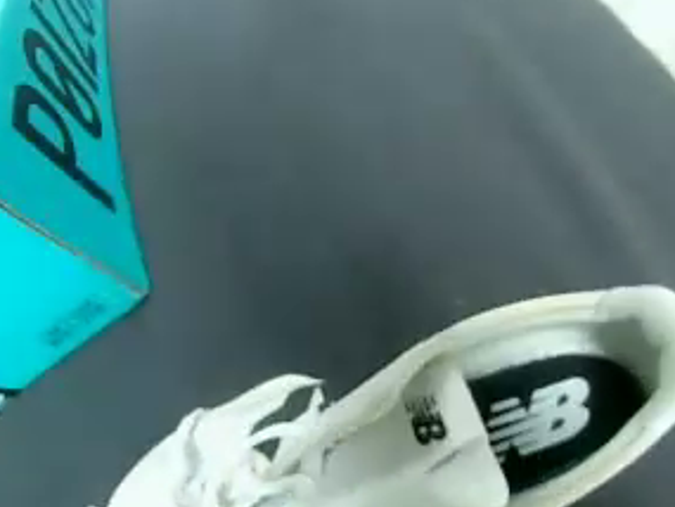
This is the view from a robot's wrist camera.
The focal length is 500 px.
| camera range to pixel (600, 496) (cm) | 21 |
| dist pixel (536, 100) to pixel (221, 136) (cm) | 21 |
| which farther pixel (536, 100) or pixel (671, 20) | pixel (671, 20) |
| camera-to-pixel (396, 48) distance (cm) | 34 |
